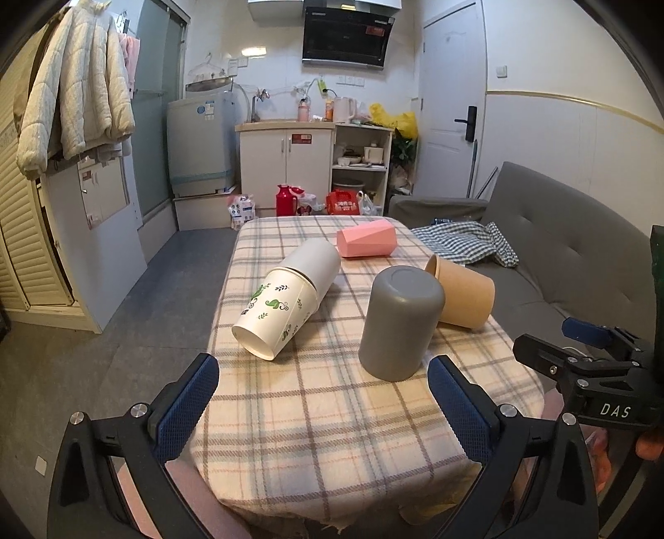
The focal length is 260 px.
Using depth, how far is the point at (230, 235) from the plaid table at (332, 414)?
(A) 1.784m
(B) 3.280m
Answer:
A
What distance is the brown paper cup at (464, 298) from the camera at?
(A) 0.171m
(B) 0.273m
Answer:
B
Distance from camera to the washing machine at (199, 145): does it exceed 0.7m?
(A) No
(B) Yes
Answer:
B
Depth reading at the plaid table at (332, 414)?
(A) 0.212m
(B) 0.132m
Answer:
A
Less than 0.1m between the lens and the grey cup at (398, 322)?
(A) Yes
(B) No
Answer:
B
